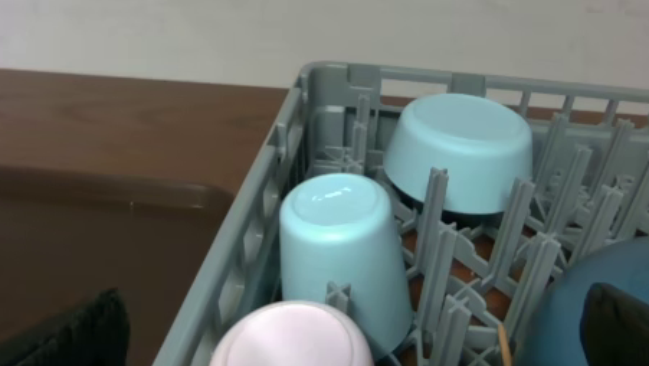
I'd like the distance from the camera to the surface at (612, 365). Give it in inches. 3.3 inches
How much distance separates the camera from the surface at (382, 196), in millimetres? 242 millimetres
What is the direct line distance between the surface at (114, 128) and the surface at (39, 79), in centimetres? 19.0 centimetres
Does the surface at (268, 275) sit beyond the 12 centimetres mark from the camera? yes
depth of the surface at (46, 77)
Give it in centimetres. 61.8 centimetres
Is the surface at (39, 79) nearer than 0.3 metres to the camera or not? no
